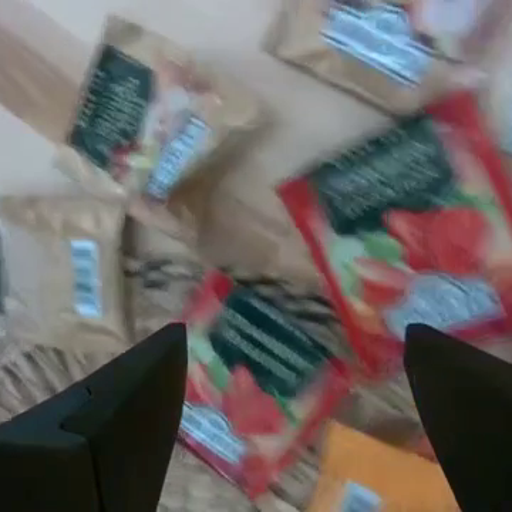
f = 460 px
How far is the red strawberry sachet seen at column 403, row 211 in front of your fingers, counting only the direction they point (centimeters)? Looks like 4.5 cm.
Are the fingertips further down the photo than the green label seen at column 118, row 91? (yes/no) Yes.
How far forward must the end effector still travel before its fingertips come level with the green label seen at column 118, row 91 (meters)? Estimated 0.089 m.
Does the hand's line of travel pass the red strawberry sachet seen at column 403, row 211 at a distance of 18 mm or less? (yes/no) No
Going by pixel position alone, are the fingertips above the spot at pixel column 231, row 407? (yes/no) Yes.
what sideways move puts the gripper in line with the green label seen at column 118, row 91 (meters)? 0.061 m left, more or less.
